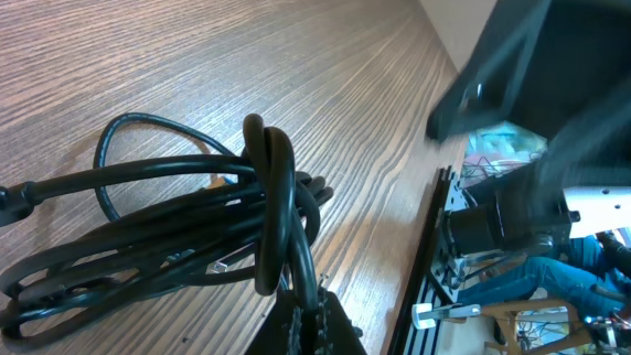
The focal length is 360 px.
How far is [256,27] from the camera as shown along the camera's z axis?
0.38 m

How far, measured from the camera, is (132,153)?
0.24 meters

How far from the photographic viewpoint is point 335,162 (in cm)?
40.4

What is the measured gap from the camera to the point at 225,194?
0.11 m

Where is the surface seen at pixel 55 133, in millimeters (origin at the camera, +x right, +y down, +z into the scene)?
(-155, -26, 210)

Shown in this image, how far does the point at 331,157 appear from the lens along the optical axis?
0.40 metres

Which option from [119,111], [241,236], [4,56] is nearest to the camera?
[241,236]

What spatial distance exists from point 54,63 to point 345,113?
1.006 feet

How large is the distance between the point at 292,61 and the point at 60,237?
11.48 inches

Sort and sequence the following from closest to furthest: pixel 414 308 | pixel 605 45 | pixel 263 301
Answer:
pixel 605 45
pixel 263 301
pixel 414 308

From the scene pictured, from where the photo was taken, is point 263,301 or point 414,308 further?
point 414,308

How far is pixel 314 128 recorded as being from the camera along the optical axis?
396mm

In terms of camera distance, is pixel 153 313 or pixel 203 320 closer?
pixel 153 313

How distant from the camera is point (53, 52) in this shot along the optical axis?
0.22 meters

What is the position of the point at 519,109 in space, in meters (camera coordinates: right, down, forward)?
(0.105, -0.035, 0.185)

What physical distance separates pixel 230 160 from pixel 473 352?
2.41 metres

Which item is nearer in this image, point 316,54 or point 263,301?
point 263,301

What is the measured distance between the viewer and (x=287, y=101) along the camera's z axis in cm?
37.5

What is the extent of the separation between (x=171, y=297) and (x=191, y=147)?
0.365ft

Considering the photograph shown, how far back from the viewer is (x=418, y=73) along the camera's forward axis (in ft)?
2.24

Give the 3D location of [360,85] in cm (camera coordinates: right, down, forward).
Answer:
(6.2, -12.8, 50.1)

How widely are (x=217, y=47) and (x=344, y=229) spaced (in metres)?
0.22

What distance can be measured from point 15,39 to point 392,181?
1.323 ft
